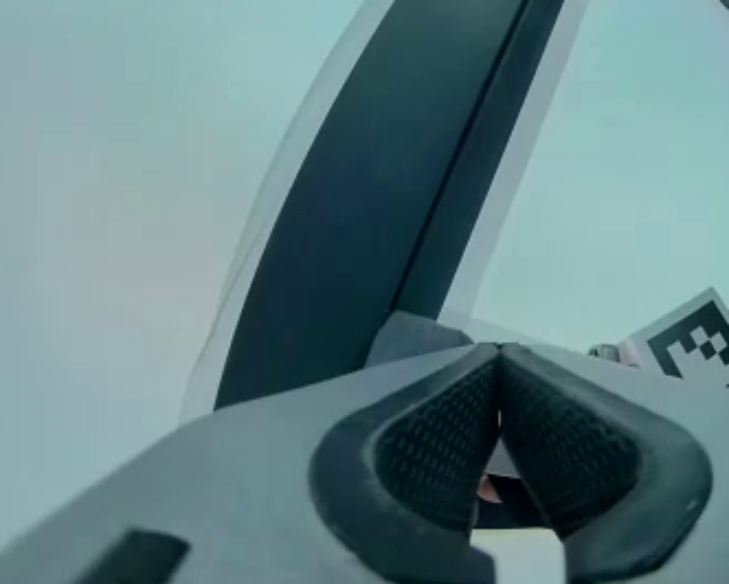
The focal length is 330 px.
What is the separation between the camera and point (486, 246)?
0.401 m

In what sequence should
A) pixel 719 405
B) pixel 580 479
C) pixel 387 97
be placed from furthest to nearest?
1. pixel 387 97
2. pixel 580 479
3. pixel 719 405

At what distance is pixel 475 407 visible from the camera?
0.326ft

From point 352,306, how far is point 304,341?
3.4cm

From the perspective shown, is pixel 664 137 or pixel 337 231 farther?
pixel 664 137

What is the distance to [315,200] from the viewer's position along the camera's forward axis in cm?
18.8

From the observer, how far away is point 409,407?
0.265ft

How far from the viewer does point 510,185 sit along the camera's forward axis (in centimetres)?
36.8

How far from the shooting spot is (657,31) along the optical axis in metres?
0.253

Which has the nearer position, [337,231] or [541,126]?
[337,231]

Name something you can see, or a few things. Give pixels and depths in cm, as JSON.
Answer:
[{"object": "dark frame bar", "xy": [453, 84], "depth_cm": 17.6}]

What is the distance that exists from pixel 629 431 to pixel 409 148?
7.02 inches

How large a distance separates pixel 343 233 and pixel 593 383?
0.151 meters

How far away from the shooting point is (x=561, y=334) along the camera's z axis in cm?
44.0

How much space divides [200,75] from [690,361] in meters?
0.486

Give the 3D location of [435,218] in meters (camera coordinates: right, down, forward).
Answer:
(0.043, -0.045, 0.203)

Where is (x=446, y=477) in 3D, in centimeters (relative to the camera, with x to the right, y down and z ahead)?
(2.0, 5.4, 9.5)

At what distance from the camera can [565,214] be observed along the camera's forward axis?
1.241 feet
